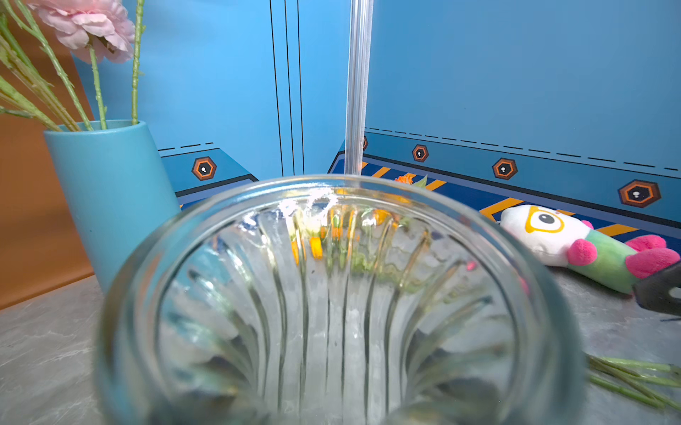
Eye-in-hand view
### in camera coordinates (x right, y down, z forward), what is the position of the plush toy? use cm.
(35.1, 4.7, 35.9)

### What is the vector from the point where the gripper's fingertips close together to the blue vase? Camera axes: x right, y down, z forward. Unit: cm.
(-19.0, -6.7, 11.9)

